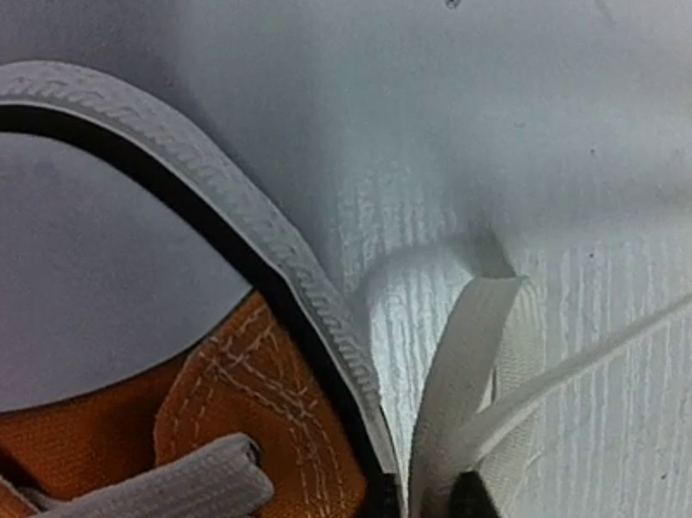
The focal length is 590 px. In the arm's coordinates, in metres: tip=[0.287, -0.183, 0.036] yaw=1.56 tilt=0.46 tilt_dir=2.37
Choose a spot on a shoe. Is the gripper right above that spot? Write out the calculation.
Shoe: at (140, 393)
Going straight down, the gripper lands at: (383, 403)
Error right in the picture ≈ -0.045 m
Error up in the picture ≈ 0.026 m
Picture right, in the arm's axes = (cos(yaw), sin(yaw)) = (cos(1.56), sin(1.56)) = (0.011, 1.000)
Picture up, in the arm's axes = (-sin(yaw), cos(yaw)) = (-1.000, 0.011)
Move = error right · picture right + error up · picture up = -0.045 · (0.011, 1.000) + 0.026 · (-1.000, 0.011) = (-0.026, -0.045) m
Target = tip + move = (0.287, -0.183) + (-0.026, -0.045) = (0.261, -0.228) m
Length of the move = √((-0.026)² + (-0.045)²) = 0.052 m
Lined up (within 0.02 m)? 0.052 ≥ 0.02, so no
